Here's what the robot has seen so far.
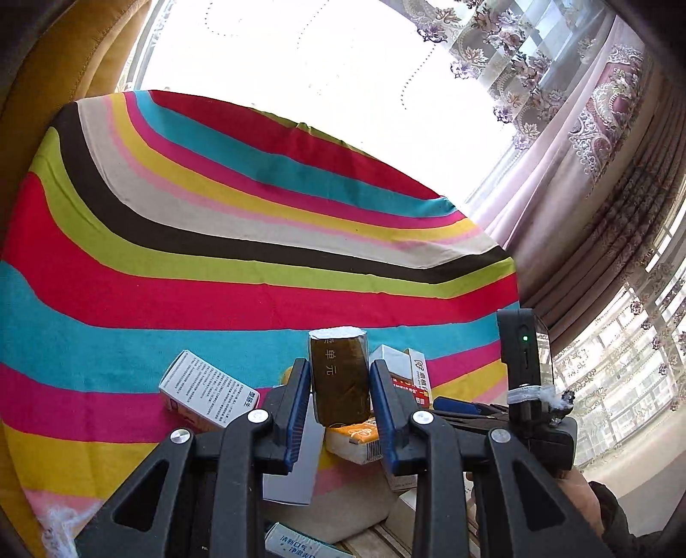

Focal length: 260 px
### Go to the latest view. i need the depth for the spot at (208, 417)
The z-distance from the camera to the spot at (208, 417) is 14.7 centimeters.

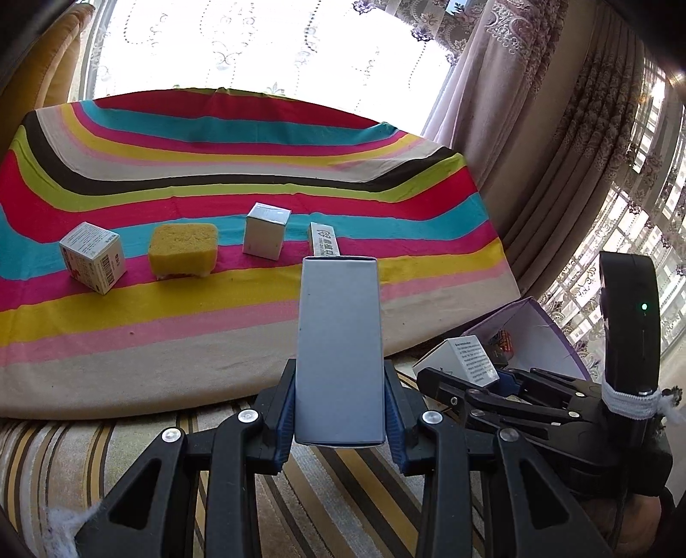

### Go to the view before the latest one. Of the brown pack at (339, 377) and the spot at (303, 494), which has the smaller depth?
Between the spot at (303, 494) and the brown pack at (339, 377), the nearer to the camera turns out to be the brown pack at (339, 377).

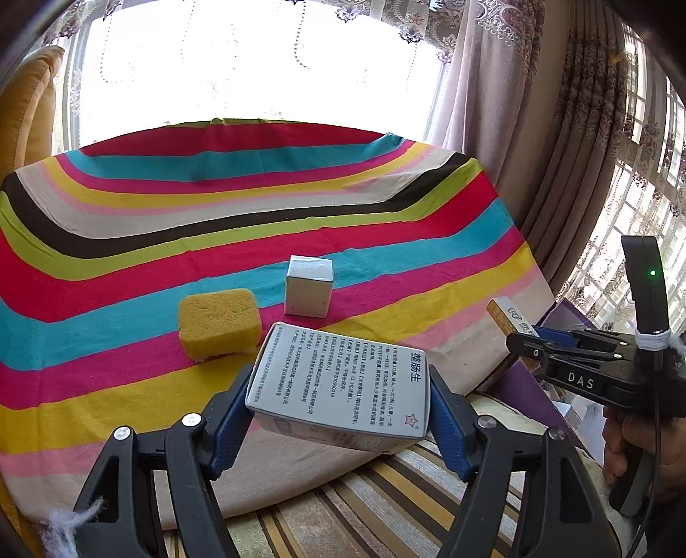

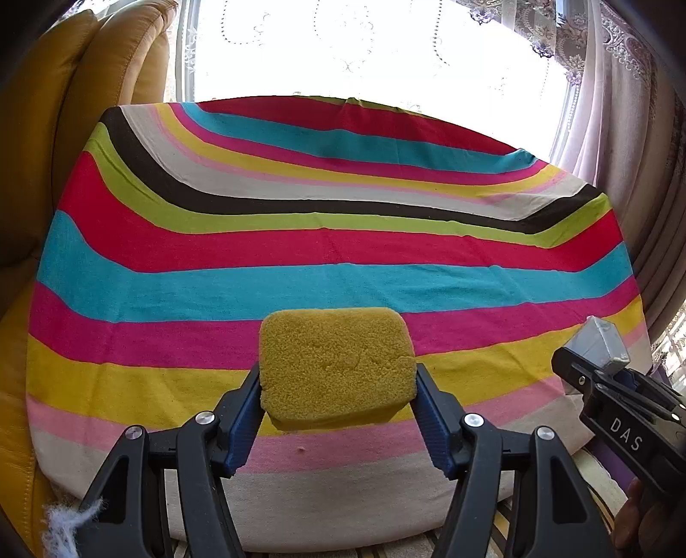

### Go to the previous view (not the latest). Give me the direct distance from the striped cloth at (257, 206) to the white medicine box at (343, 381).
The estimated distance from the white medicine box at (343, 381) to the striped cloth at (257, 206) is 40.4 centimeters.

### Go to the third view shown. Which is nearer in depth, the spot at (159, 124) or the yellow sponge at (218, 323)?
Comparing how far the spot at (159, 124) and the yellow sponge at (218, 323) are from the camera, the nearer is the yellow sponge at (218, 323).

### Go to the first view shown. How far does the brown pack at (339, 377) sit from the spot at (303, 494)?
The Euclidean distance from the spot at (303, 494) to the brown pack at (339, 377) measures 10.2 centimeters.

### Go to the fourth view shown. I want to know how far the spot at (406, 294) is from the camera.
The range from the camera to the spot at (406, 294) is 22.6 centimeters.

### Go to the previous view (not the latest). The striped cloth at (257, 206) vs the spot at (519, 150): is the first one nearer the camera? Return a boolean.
true

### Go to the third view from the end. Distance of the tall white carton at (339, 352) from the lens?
The distance between the camera and the tall white carton at (339, 352) comes out to 10.2 centimeters.

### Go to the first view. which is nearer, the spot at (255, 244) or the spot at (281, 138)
In the comparison between the spot at (255, 244) and the spot at (281, 138), the closer to the camera is the spot at (255, 244).

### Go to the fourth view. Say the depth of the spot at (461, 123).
The camera is separated from the spot at (461, 123) by 49.1 centimeters.

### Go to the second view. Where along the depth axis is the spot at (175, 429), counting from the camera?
The depth at the spot at (175, 429) is 6.3 centimeters.

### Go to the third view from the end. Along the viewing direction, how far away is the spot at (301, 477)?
The range from the camera to the spot at (301, 477) is 11.2 centimeters.

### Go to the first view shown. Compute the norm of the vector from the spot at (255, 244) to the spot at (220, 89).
Measured point to point, the spot at (255, 244) and the spot at (220, 89) are 36.0 centimeters apart.

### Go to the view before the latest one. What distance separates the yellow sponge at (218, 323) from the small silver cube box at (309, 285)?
The distance of the yellow sponge at (218, 323) from the small silver cube box at (309, 285) is about 8.1 centimeters.

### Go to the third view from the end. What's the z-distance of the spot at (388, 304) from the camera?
Looking through the camera, the spot at (388, 304) is about 27.4 centimeters away.

